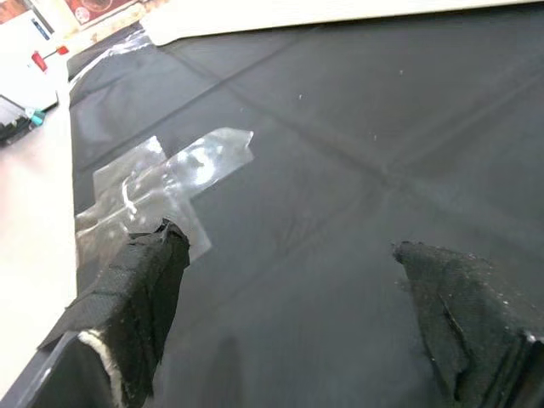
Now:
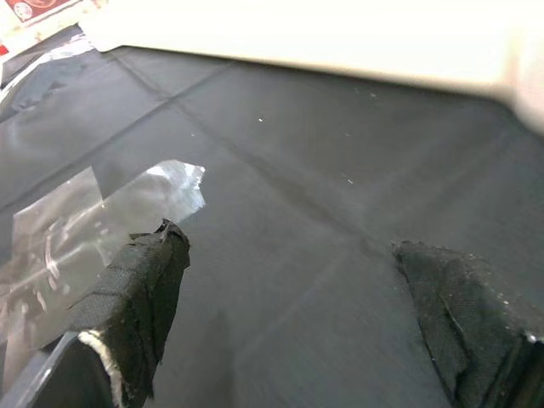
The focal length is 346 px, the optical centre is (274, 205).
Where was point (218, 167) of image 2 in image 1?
[265, 131]
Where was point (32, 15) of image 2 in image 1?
[90, 19]
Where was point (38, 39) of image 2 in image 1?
[94, 40]
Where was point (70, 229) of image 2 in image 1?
[141, 180]
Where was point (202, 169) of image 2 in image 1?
[251, 133]
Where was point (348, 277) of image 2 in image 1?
[369, 202]
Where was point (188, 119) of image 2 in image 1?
[237, 97]
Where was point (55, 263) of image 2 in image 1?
[132, 203]
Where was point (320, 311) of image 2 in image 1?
[346, 225]
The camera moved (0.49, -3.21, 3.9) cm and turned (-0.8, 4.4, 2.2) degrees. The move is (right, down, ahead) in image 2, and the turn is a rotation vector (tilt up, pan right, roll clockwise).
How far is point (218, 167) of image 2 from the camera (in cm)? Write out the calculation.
In image 1: (265, 131)
Lens distortion: small
Without the rotation = (265, 131) rotated by (0.8, -4.4, -2.2) degrees = (235, 126)
Parallax in y = 126 - 167 = -41 px
Pixels from centre = 126 - 205 = -79 px
Depth = (focal length · move down - pixels from centre · move ahead) / parallax = (346 · (-3.21) - (-79) · 3.9) / (-41) = (-1110.66 - (-308.1)) / (-41) = -802.56 / (-41) = 19.6 cm
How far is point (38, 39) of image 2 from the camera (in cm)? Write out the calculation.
In image 1: (94, 40)
Lens distortion: small
Without the rotation = (94, 40) rotated by (0.8, -4.4, -2.2) degrees = (51, 34)
Parallax in x = 51 - 38 = 13 px
Pixels from centre = 51 - 274 = -223 px
Depth = (focal length · move right - pixels from centre · move ahead) / parallax = (346 · 0.49 - (-223) · 3.9) / 13 = (169.54 - (-869.7)) / 13 = 1039.24 / 13 = 79.9 cm
